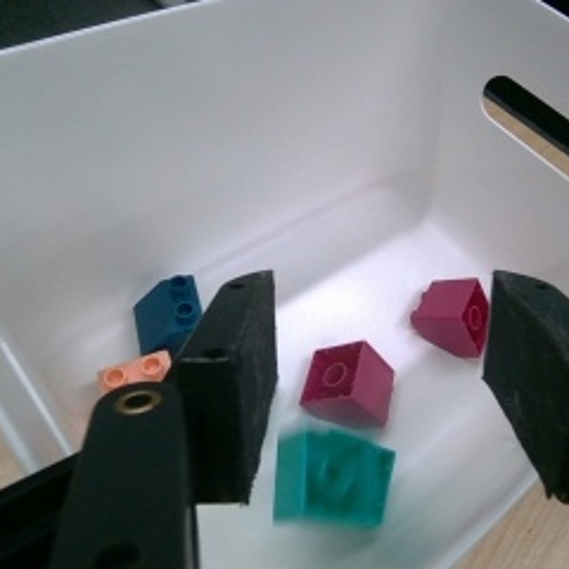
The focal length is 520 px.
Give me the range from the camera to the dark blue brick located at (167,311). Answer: About 23.9 centimetres from the camera.
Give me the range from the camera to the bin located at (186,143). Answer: About 22.1 centimetres from the camera.
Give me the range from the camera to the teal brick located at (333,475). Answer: About 21.5 centimetres from the camera.
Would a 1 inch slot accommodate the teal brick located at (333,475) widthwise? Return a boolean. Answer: false
